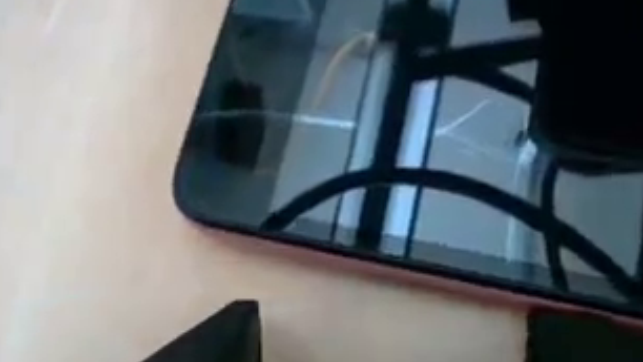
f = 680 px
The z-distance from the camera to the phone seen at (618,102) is 11.1 cm.
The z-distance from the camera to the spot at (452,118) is 11.5 cm.
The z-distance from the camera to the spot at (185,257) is 12.2 cm.
